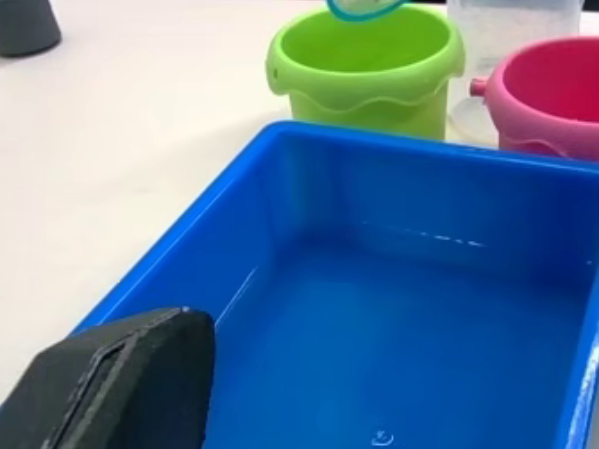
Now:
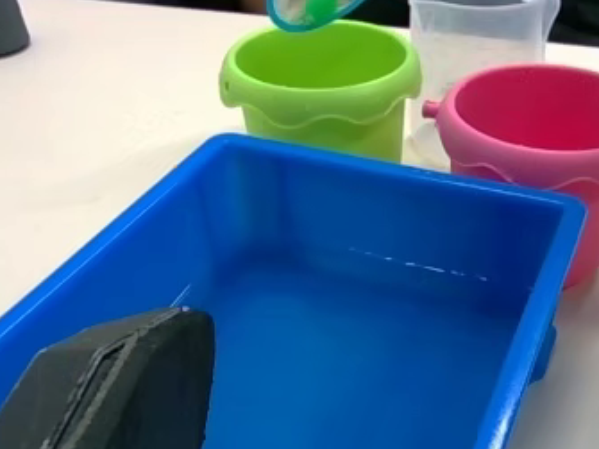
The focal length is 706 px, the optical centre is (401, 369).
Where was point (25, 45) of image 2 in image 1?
[58, 41]
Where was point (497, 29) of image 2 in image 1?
[534, 2]
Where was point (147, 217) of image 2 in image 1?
[215, 207]
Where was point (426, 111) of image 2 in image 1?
[474, 89]
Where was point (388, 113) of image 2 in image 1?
[436, 93]
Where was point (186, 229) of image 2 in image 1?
[249, 217]
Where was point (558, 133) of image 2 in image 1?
out of view
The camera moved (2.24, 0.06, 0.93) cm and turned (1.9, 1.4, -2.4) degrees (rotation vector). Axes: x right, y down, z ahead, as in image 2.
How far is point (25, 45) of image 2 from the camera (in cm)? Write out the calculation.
In image 1: (58, 41)
Lens distortion: small
With the camera's turn undone = (58, 41) rotated by (-1.9, -1.4, 2.4) degrees = (55, 51)
Disparity in x = 55 - 25 = 30 px
Pixels from centre = 55 - 401 = -346 px
Depth = (focal length * move right - pixels from centre * move ahead) / disparity = (706 * 2.24 - (-346) * 0.93) / 30 = (1581.44 - (-321.78)) / 30 = 1903.22 / 30 = 63.4 cm
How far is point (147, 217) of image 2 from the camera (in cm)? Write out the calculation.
In image 1: (215, 207)
Lens distortion: small
With the camera's turn undone = (215, 207) rotated by (-1.9, -1.4, 2.4) degrees = (204, 222)
Disparity in x = 204 - 147 = 57 px
Pixels from centre = 204 - 401 = -197 px
Depth = (focal length * move right - pixels from centre * move ahead) / disparity = (706 * 2.24 - (-197) * 0.93) / 57 = (1581.44 - (-183.21)) / 57 = 1764.65 / 57 = 31.0 cm
